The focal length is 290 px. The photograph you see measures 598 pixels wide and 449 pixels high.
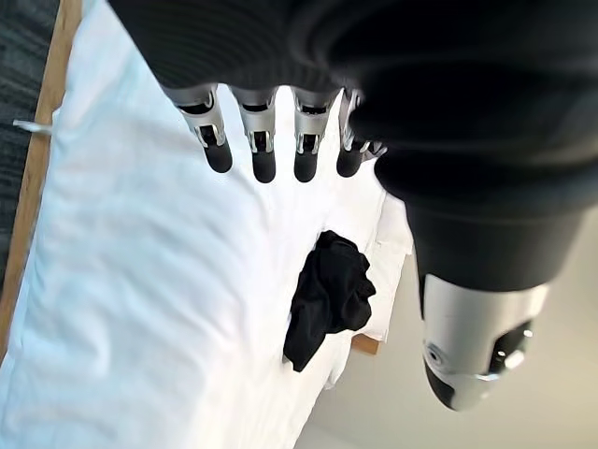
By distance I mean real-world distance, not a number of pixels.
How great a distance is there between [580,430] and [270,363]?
1890mm

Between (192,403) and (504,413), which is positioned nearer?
(192,403)

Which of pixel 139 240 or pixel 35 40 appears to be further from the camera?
pixel 35 40

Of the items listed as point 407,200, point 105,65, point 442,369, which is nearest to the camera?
point 407,200

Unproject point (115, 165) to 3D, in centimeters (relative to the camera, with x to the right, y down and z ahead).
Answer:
(-19.4, -7.8, 30.1)

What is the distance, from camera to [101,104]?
0.298 metres

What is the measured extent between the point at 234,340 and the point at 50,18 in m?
0.739

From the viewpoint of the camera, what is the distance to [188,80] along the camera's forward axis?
8.5cm

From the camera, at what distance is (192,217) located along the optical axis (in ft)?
0.977

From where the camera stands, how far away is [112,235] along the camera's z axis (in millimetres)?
309

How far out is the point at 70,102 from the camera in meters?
0.306

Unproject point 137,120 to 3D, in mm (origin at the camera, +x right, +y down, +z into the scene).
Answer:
(-167, -121, 294)

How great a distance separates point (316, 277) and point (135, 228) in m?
0.274

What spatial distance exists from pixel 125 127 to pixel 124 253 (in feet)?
0.423

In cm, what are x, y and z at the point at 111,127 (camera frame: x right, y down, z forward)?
(-19.6, -11.6, 29.9)

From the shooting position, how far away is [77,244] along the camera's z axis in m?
0.318

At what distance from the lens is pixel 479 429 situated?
5.135 ft

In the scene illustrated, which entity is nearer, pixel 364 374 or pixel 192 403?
pixel 192 403

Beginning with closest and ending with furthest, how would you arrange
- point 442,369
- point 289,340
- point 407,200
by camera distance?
point 407,200 → point 442,369 → point 289,340

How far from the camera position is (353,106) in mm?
70

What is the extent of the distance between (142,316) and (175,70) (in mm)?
296

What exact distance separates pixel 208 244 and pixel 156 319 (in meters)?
0.098

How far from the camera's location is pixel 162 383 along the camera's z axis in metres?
0.315
